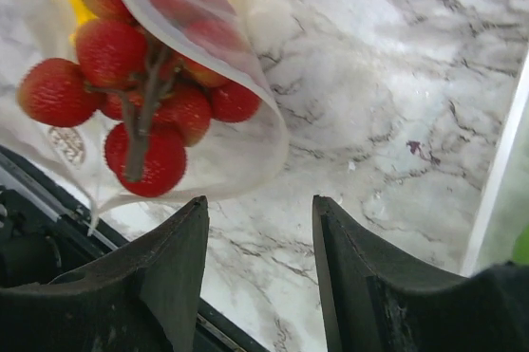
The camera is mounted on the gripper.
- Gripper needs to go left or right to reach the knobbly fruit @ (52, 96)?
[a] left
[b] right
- a
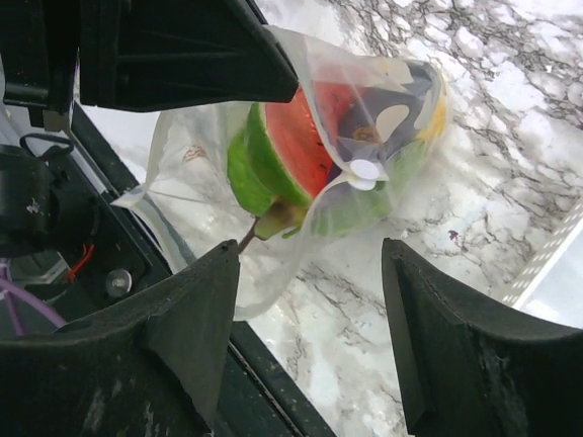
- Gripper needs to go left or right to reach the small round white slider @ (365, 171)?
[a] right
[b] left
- a
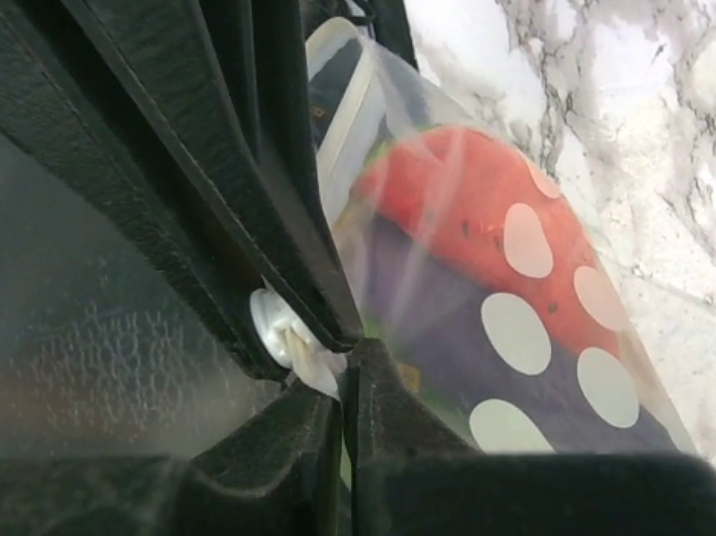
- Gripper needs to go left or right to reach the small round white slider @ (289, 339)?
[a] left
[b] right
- a
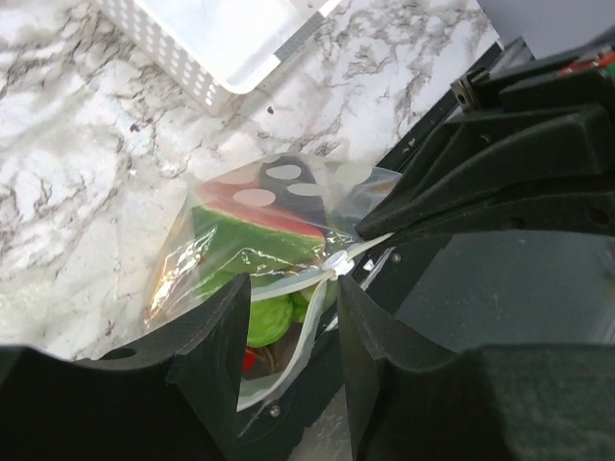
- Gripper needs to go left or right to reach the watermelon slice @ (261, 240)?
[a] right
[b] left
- b
